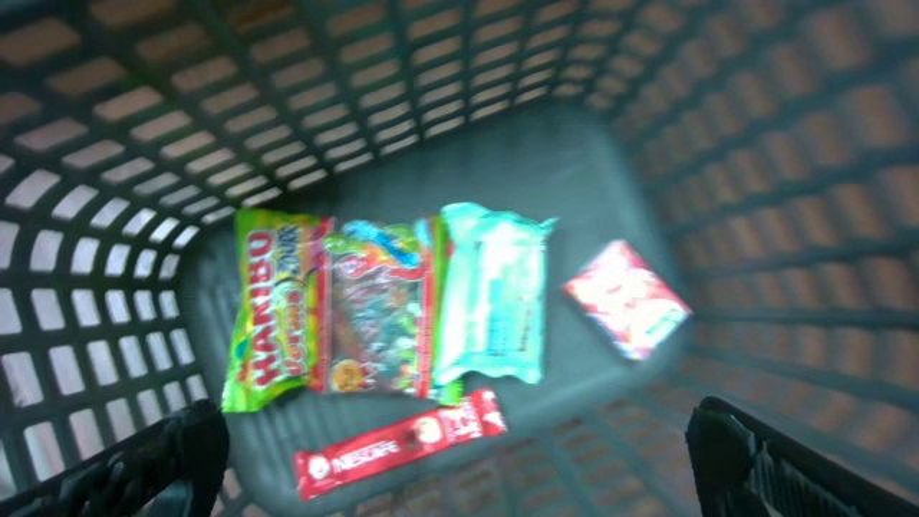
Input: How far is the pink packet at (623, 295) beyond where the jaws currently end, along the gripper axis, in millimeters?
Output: about 217 millimeters
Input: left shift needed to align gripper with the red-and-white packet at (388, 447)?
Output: yes
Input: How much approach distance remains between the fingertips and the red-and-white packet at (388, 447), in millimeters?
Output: about 173 millimeters
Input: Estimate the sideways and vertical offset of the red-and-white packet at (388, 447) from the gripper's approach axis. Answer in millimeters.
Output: 53 millimeters to the left and 200 millimeters down
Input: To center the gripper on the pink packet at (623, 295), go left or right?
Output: right
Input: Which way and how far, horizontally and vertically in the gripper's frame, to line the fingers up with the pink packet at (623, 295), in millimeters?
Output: 116 millimeters to the right and 97 millimeters down
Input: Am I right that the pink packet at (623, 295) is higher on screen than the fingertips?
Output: yes
